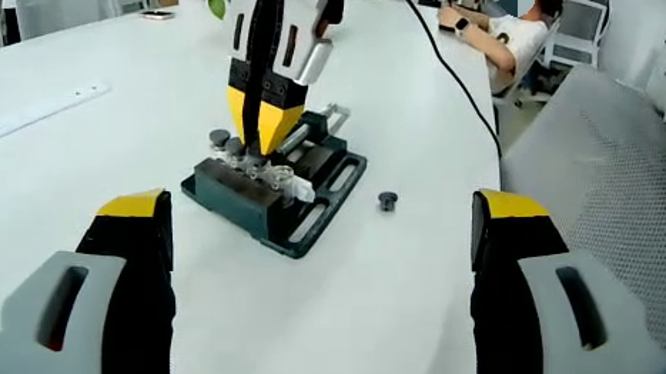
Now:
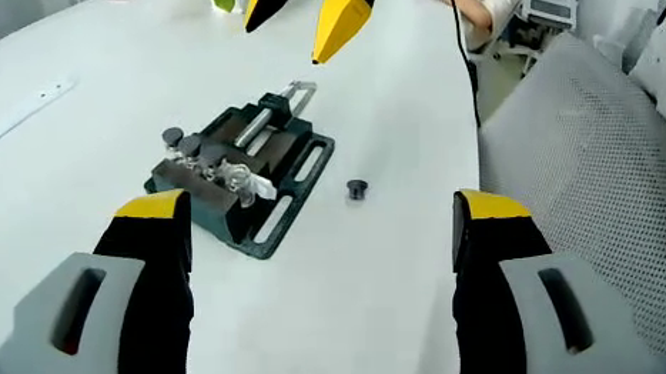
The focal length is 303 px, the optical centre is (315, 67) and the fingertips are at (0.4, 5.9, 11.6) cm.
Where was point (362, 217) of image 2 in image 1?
[392, 227]
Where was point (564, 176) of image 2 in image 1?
[581, 191]
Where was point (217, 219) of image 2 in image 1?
[256, 216]
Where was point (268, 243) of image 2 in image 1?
[302, 244]
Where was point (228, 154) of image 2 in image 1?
[272, 157]
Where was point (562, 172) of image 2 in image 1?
[580, 188]
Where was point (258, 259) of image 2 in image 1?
[292, 258]
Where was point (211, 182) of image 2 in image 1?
[254, 180]
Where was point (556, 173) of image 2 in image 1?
[574, 190]
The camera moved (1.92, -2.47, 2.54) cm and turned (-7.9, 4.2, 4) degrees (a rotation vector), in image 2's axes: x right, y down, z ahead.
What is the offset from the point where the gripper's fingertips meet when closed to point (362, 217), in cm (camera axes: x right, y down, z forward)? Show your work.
Same point in image 1: (392, 227)
Lens distortion: too large to triangulate
Depth by eye: about 23.7 cm
Right of the camera: about 4.1 cm
Down from the camera: about 13.1 cm
Offset = (right, down, depth) - fingertips = (4.1, 13.1, 23.7) - (0.4, 5.9, 11.6) = (3.7, 7.2, 12.1) cm
Would closing now pinch that exact spot? no
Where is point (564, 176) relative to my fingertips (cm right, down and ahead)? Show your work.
Same point in image 1: (581, 191)
Lens distortion: too large to triangulate
Depth by eye: about 18.4 cm
Right of the camera: about 21.8 cm
Down from the camera: about 9.6 cm
Offset = (right, down, depth) - fingertips = (21.8, 9.6, 18.4) - (0.4, 5.9, 11.6) = (21.4, 3.7, 6.8) cm
Would closing now pinch that exact spot? no
